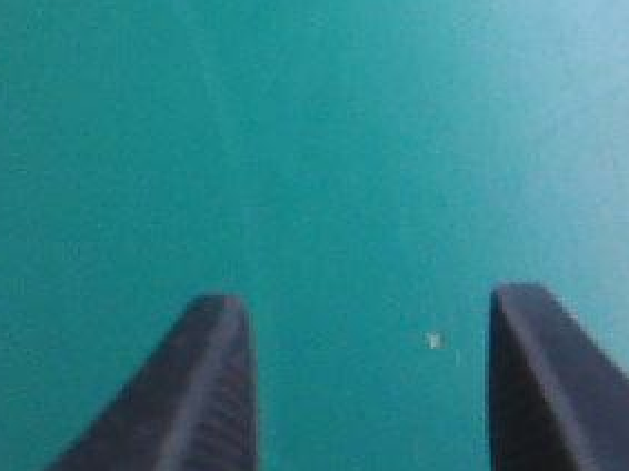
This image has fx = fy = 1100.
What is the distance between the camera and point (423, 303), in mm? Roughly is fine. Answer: About 446 millimeters.
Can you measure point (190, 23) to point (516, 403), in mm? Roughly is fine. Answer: About 429 millimeters.
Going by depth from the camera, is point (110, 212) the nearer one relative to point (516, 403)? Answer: No.
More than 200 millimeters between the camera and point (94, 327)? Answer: Yes.
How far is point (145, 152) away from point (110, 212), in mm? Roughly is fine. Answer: About 31 millimeters.
